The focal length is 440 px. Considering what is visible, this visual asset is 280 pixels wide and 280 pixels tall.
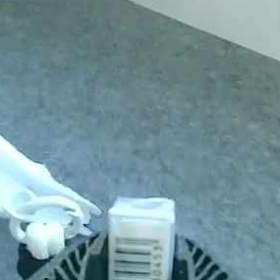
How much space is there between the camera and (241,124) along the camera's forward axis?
41.4 cm

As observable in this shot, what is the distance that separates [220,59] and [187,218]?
0.724 ft

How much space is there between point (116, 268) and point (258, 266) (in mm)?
220

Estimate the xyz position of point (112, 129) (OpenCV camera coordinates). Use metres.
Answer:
(-0.025, -0.010, 0.405)

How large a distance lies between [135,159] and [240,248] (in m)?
0.116

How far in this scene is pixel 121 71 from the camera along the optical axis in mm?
468

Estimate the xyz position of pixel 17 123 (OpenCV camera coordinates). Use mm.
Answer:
(-110, -15, 408)

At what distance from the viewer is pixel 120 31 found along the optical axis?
521 mm

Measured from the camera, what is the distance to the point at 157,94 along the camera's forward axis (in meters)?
0.441

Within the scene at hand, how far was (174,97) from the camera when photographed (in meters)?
0.440

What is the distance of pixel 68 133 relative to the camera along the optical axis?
1.308 ft

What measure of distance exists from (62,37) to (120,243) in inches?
16.81

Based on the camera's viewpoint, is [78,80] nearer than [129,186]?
No

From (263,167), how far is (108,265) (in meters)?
0.283

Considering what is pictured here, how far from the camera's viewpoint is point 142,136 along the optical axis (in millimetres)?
399

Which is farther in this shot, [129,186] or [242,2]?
[242,2]

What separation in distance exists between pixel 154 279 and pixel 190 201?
236mm

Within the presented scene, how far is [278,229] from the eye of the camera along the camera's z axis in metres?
0.330

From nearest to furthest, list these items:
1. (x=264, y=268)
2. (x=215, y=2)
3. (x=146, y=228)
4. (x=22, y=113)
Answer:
(x=146, y=228) < (x=264, y=268) < (x=22, y=113) < (x=215, y=2)

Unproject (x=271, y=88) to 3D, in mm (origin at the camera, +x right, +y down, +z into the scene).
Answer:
(136, -53, 453)

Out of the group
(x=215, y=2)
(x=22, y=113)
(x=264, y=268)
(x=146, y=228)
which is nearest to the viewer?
(x=146, y=228)

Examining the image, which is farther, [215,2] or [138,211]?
[215,2]

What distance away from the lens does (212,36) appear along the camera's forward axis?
521 millimetres
